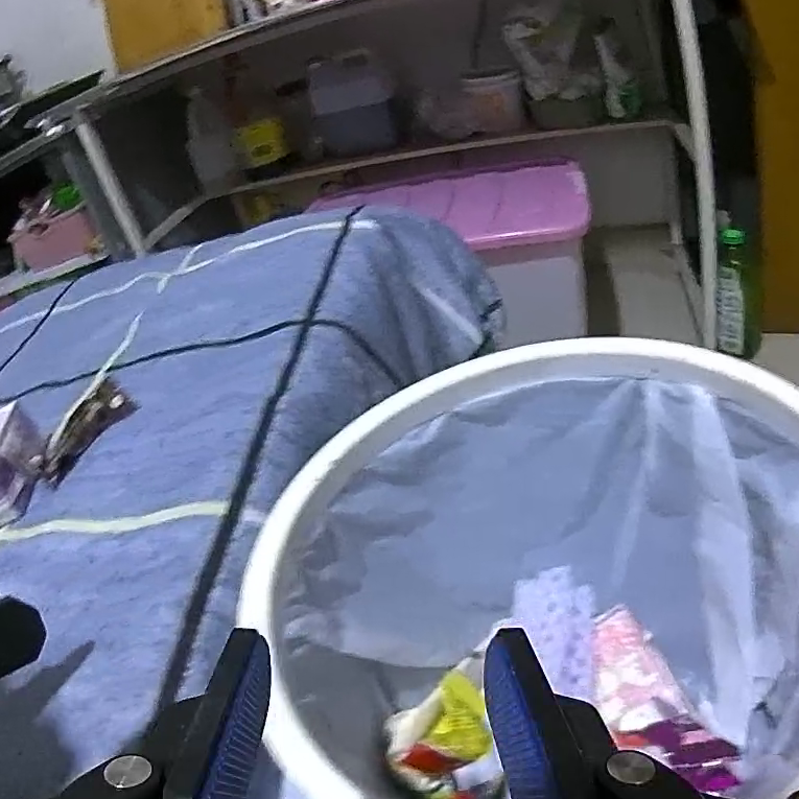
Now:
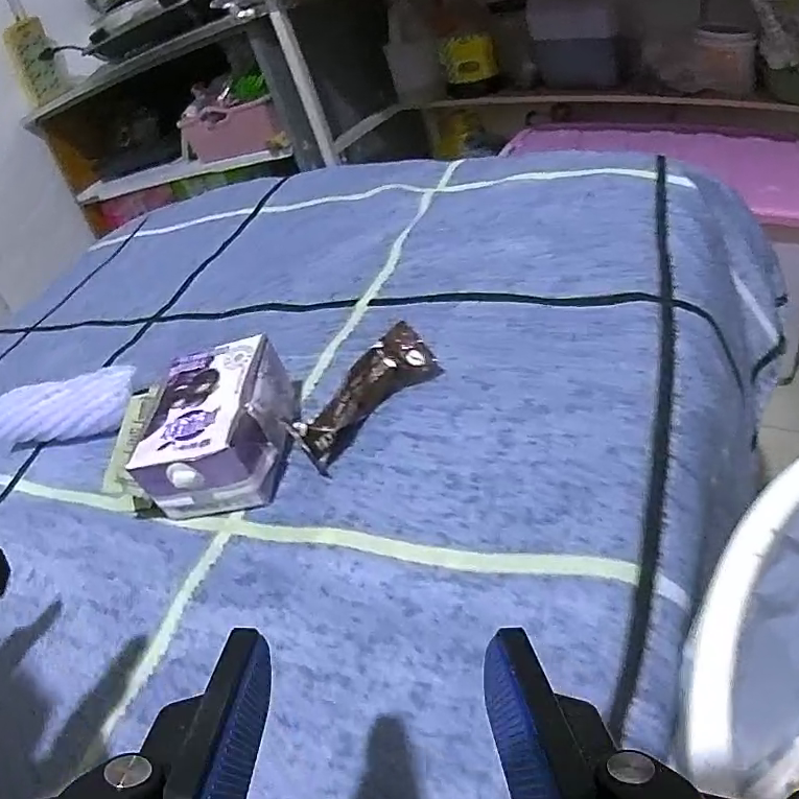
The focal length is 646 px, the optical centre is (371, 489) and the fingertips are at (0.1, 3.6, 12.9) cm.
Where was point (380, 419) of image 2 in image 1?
[94, 448]
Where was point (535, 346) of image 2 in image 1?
[203, 377]
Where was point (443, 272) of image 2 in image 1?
[158, 337]
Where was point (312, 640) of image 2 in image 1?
[32, 590]
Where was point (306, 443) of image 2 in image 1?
[43, 471]
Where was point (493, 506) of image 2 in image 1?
[146, 487]
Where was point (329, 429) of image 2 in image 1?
[53, 458]
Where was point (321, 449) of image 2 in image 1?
[50, 473]
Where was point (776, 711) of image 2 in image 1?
[426, 621]
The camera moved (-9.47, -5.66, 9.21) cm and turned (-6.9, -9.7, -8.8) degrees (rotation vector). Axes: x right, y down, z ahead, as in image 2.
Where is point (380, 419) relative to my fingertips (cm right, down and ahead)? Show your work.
In image 1: (94, 448)
Lens distortion: too large to triangulate
Depth ≈ 26.7 cm
Right of the camera = (x - centre x) * depth / focal length = (380 - 371) * 26.7 / 646 = 0.4 cm
Down from the camera = (y - centre y) * depth / focal length = (419 - 489) * 26.7 / 646 = -2.9 cm
From the fingertips = (right, down, depth) - fingertips = (0.4, -2.9, 26.7) - (0.1, 3.6, 12.9) = (0.3, -6.5, 13.8) cm
Between the fingers? no
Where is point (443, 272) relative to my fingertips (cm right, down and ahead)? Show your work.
In image 1: (158, 337)
Lens distortion: too large to triangulate
Depth ≈ 34.0 cm
Right of the camera ≈ 4.0 cm
Down from the camera ≈ -12.0 cm
From the fingertips = (right, down, depth) - fingertips = (4.0, -12.0, 34.0) - (0.1, 3.6, 12.9) = (3.9, -15.6, 21.1) cm
Between the fingers? no
